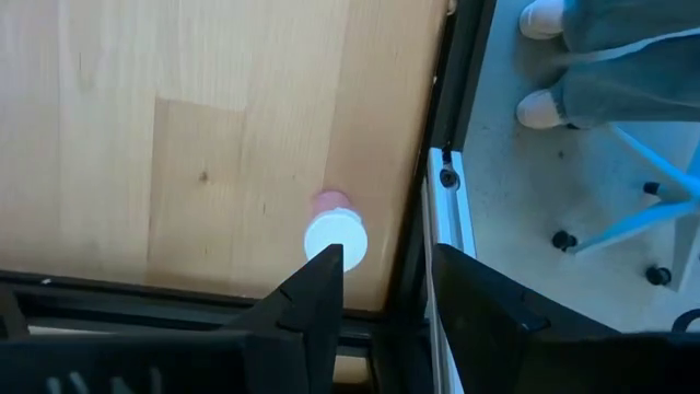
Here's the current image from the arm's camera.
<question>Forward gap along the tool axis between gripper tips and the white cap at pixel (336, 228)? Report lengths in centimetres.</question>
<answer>It's 3.9 centimetres.</answer>
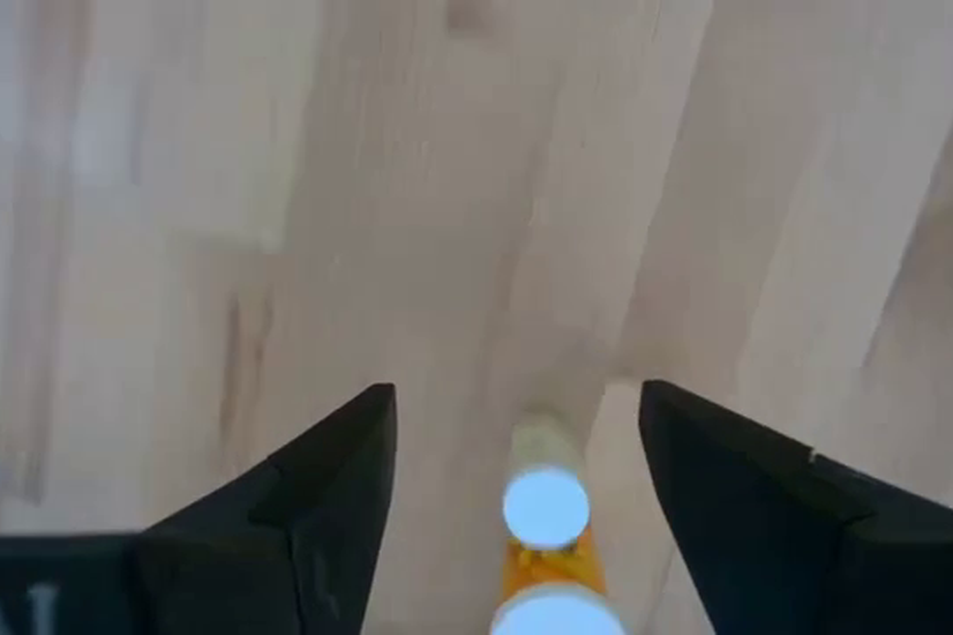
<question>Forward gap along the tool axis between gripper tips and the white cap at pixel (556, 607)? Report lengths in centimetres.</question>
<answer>It's 3.6 centimetres.</answer>
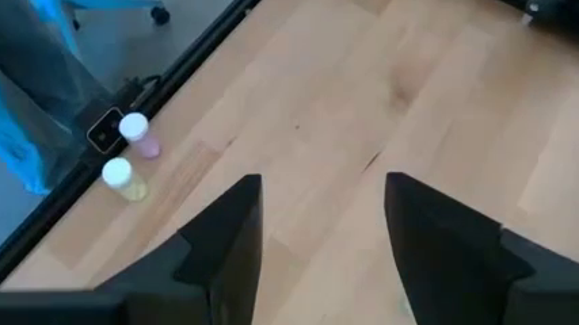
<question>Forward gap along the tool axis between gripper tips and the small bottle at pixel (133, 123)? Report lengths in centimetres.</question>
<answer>It's 30.5 centimetres.</answer>
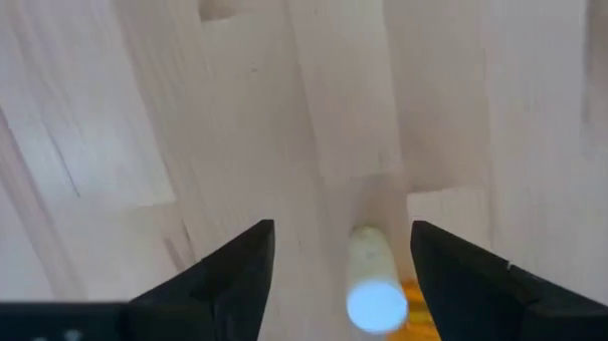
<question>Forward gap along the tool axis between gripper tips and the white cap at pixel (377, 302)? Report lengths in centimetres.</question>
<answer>It's 1.8 centimetres.</answer>
